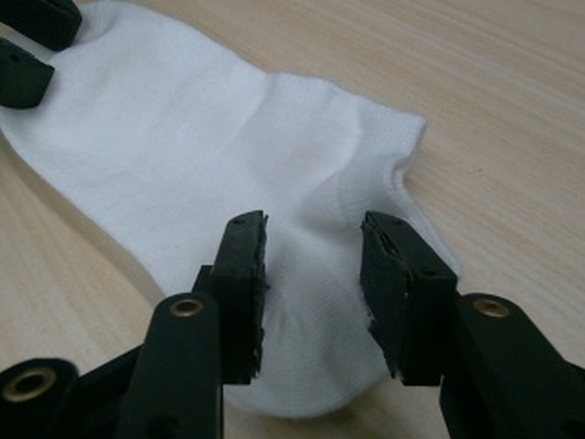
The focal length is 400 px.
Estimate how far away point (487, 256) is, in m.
0.11
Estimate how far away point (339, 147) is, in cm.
11.2
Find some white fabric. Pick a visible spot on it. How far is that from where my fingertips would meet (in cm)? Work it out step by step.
Where the fingertips would meet: at (310, 242), depth ≈ 11.2 cm
White fabric: at (178, 139), depth ≈ 13.3 cm
Forward = object depth − fingertip depth = 13.3 − 11.2 = 2.1 cm
Right of the fingertips ≈ -4.3 cm
Down from the fingertips ≈ -3.3 cm
Straight-line distance = √(forward² + right² + down²) = √(2.1² + (-4.3)² + (-3.3)²) = 5.8 cm
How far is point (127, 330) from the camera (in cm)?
11.4
